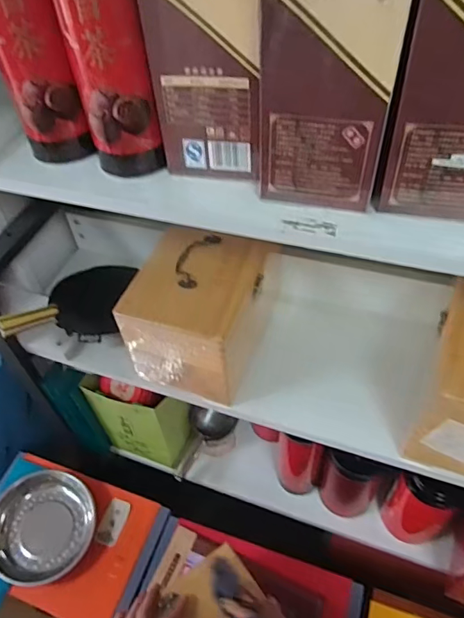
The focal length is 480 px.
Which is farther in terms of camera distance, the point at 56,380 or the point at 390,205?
the point at 56,380

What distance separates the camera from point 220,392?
0.64 m

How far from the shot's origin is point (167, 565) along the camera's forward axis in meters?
0.81

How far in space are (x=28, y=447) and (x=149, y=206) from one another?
2.585ft

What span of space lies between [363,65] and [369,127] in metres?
0.04

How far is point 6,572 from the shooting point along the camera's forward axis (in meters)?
0.78

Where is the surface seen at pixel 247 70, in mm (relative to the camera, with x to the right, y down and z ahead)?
(10, -179, 376)

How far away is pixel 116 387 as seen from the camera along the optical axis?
81.3cm

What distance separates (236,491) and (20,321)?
51.8cm

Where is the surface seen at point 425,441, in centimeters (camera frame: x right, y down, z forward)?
(22.1, 15.5, 56.2)

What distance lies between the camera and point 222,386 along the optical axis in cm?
62.9

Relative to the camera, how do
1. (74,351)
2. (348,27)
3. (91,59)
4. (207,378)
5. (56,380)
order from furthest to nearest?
1. (56,380)
2. (74,351)
3. (207,378)
4. (91,59)
5. (348,27)

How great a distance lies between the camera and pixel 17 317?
68.7 cm

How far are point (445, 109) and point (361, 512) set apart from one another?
0.74 m

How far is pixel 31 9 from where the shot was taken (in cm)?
39.3

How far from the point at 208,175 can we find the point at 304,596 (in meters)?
0.67

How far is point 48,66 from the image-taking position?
0.42 meters

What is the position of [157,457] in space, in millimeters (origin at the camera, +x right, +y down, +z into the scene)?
(-143, 283, 882)

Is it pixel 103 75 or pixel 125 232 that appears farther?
pixel 125 232

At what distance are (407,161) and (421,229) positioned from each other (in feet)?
0.20

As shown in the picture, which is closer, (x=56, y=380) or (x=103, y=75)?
(x=103, y=75)

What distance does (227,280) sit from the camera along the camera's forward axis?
0.61 metres

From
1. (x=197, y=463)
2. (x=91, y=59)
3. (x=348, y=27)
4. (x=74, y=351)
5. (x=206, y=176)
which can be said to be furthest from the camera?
(x=197, y=463)
